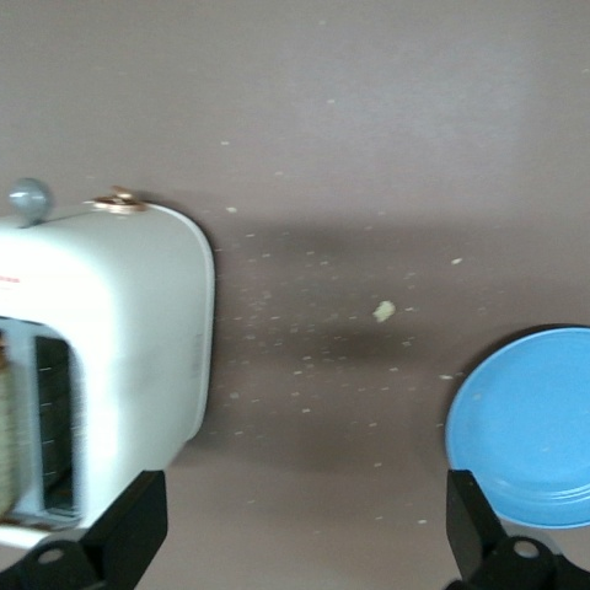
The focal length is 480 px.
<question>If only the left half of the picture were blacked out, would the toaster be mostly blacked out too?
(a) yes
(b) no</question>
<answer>(a) yes</answer>
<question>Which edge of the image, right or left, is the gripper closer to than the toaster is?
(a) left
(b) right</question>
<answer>(b) right</answer>
